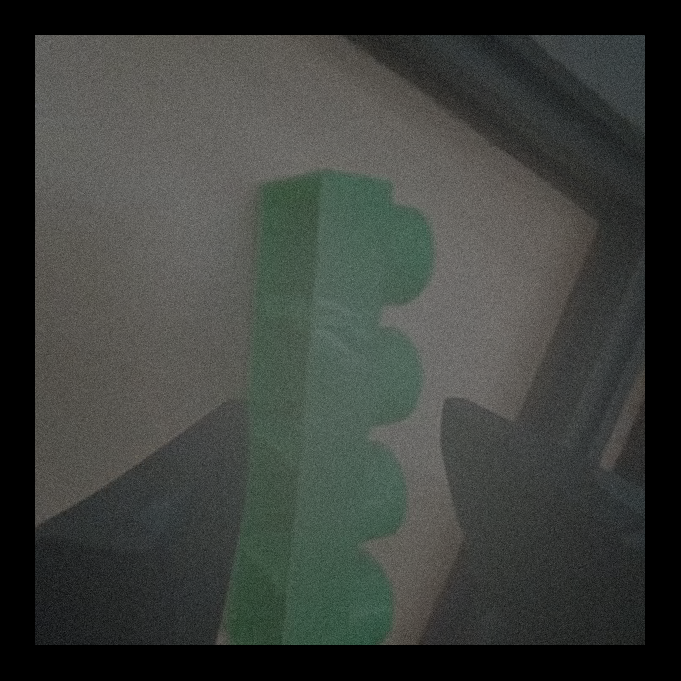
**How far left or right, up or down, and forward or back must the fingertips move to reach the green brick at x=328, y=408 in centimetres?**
left 0.3, up 0.2 and forward 0.6

